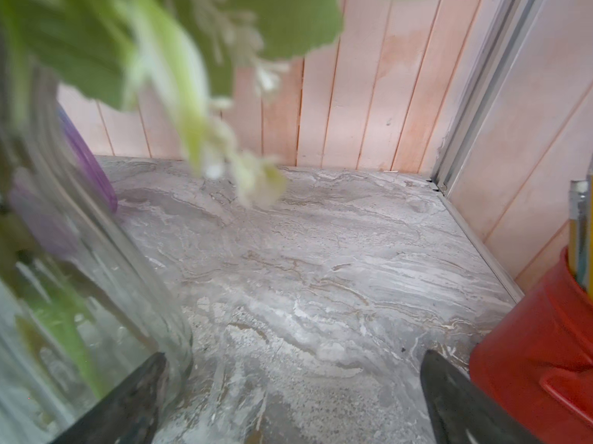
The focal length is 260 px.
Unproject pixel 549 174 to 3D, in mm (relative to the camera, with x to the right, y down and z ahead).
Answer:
(291, -51, 296)

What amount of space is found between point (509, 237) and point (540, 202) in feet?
0.187

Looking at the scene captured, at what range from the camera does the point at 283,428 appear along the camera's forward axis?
0.178 m

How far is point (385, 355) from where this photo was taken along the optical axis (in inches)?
8.73

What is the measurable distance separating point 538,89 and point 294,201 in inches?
13.03

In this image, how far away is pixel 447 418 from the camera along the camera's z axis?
8.1 cm

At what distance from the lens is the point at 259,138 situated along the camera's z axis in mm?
461

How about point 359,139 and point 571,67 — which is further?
point 359,139

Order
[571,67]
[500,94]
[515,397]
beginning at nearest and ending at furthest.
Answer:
1. [515,397]
2. [571,67]
3. [500,94]

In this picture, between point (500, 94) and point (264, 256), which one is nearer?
point (264, 256)

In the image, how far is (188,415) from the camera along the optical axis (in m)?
0.084

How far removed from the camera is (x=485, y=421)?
0.212 ft

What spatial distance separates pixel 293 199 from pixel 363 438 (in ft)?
0.909

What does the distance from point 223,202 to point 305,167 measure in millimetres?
178

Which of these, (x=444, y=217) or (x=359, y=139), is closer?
(x=444, y=217)

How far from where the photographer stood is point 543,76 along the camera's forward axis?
0.308m

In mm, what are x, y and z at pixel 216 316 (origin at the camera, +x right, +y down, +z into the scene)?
(-74, 82, 238)

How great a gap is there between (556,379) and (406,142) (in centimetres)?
38.1

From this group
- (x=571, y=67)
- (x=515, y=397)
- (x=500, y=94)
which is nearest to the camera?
(x=515, y=397)

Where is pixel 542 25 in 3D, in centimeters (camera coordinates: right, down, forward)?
(29.8, -22.2, 31.1)

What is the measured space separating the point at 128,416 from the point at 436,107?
0.502 metres

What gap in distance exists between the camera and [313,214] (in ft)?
1.198

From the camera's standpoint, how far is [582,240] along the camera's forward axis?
13.2cm
